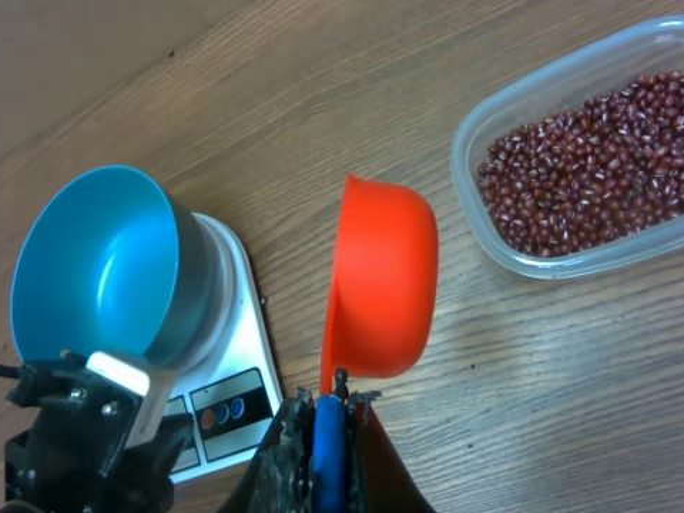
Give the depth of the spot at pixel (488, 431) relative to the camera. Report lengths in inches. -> 11.9 in
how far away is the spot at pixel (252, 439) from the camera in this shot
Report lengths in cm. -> 34.8 cm
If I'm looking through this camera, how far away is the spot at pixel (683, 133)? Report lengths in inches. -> 10.4 in
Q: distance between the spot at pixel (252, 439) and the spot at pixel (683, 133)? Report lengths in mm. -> 347 mm
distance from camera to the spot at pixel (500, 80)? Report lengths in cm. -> 35.7 cm
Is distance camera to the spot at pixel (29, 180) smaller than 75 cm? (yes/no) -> yes
